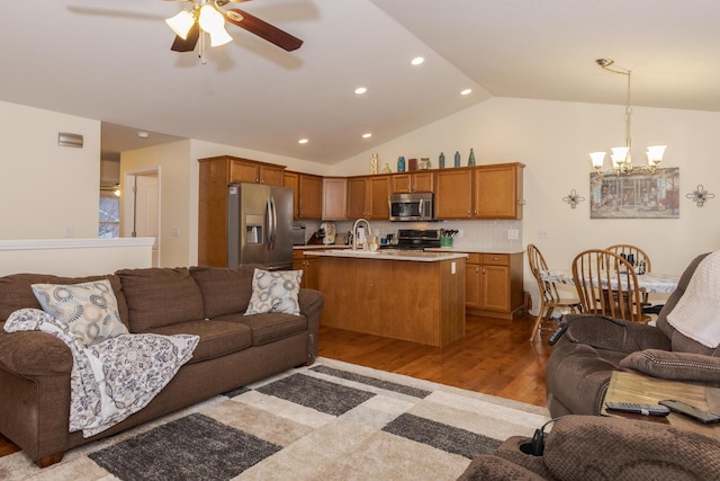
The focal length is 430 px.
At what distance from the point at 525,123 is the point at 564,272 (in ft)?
9.15

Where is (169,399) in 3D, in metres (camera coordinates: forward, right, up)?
(2.56, -1.13, -0.94)

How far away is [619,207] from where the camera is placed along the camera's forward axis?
5504mm

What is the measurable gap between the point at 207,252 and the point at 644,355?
17.1ft

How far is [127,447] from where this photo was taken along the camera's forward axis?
2.25m

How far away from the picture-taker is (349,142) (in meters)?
7.05

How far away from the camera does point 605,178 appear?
5.59m

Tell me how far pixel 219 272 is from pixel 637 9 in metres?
3.56

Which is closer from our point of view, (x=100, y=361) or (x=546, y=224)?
(x=100, y=361)

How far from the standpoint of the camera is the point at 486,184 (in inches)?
243

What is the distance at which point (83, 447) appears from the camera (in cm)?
226

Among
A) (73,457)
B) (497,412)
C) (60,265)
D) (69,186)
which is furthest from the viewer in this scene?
(69,186)

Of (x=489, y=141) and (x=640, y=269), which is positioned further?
(x=489, y=141)

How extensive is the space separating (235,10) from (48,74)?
8.22ft

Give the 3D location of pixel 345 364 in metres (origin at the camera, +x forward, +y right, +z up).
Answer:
(3.67, -0.12, -1.05)

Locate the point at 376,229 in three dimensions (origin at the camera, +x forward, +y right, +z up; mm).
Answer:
(7578, 285, 196)

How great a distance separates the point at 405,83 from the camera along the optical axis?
5293 mm

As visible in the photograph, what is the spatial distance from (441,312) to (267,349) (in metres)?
1.83

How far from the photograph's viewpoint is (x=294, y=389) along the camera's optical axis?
3070 mm

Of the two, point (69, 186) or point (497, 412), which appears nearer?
point (497, 412)

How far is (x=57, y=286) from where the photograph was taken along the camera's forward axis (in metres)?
2.57

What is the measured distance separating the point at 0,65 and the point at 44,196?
55.2 inches

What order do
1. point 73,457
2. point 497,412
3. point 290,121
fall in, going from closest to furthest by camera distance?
point 73,457, point 497,412, point 290,121
